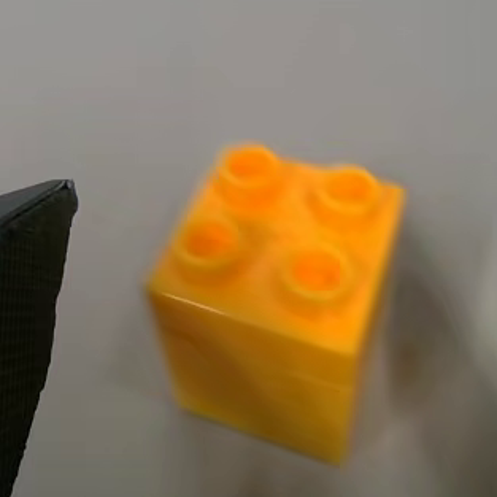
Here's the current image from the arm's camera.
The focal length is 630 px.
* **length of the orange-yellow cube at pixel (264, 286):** 0.048 meters
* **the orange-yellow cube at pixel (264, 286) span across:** 0.033 meters
